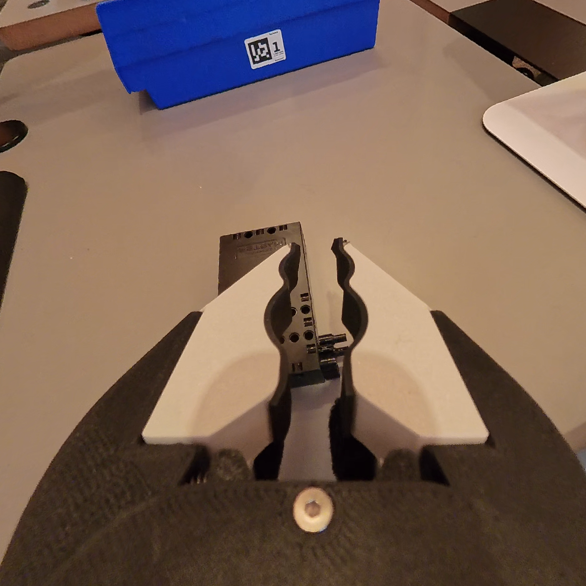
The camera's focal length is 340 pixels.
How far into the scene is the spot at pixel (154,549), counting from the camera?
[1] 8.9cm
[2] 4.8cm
[2]
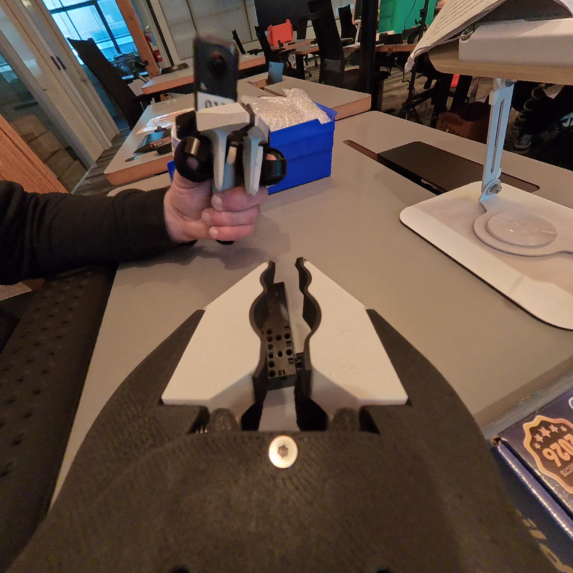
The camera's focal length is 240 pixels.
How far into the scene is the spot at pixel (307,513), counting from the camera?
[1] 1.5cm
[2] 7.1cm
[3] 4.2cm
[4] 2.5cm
[3]
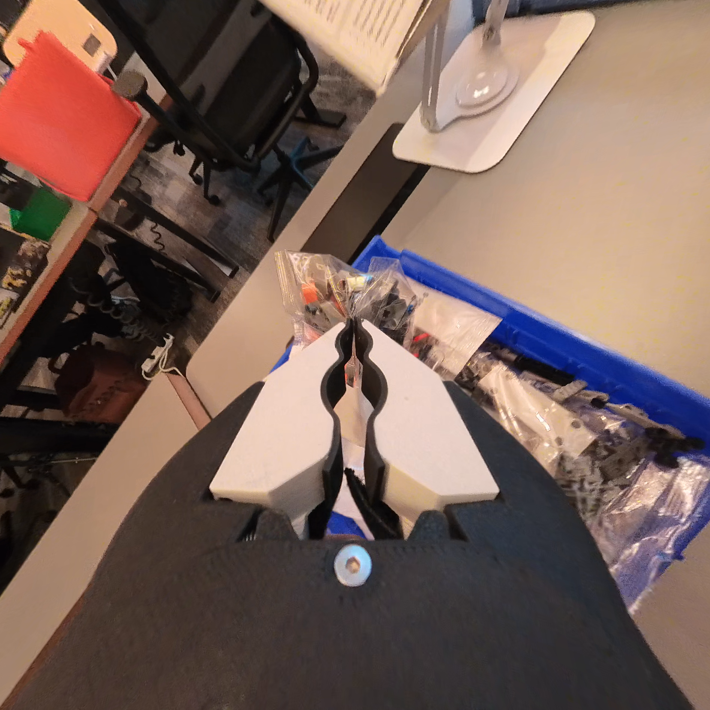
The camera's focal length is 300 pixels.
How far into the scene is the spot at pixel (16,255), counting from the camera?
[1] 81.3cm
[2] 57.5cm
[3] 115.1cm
[3]
